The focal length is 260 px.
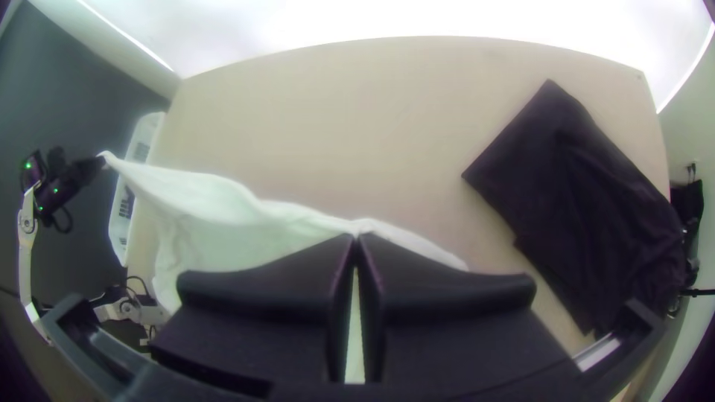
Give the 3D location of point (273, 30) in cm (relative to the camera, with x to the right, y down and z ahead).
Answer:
(-22.5, -37.3, 58.2)

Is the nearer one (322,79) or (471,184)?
(471,184)

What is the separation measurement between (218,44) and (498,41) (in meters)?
0.790

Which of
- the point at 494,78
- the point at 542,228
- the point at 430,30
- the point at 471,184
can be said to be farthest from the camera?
the point at 430,30

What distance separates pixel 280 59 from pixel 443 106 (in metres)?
0.358

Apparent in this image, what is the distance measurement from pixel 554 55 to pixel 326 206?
0.418 metres

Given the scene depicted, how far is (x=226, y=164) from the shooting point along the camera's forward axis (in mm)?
444

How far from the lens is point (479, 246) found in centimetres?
25.5

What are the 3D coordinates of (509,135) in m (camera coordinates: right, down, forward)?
(0.173, -0.040, 0.254)

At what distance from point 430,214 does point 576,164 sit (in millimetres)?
183

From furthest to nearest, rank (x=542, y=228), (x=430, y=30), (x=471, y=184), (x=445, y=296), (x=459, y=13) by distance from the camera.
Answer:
1. (x=430, y=30)
2. (x=459, y=13)
3. (x=471, y=184)
4. (x=542, y=228)
5. (x=445, y=296)

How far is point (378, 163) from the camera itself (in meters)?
0.331

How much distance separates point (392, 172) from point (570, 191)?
8.58 inches

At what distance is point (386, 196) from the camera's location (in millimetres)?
314

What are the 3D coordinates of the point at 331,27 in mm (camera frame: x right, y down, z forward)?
(-62, -338, 535)

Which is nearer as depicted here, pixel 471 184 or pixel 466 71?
pixel 471 184

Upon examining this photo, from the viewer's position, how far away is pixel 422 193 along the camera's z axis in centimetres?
29.8

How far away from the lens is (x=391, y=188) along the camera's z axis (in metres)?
0.314

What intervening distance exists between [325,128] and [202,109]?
399 mm

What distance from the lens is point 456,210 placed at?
27.8 centimetres

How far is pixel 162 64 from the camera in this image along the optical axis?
85.7 cm

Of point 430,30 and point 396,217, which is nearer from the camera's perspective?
point 396,217

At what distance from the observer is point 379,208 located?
0.312 meters
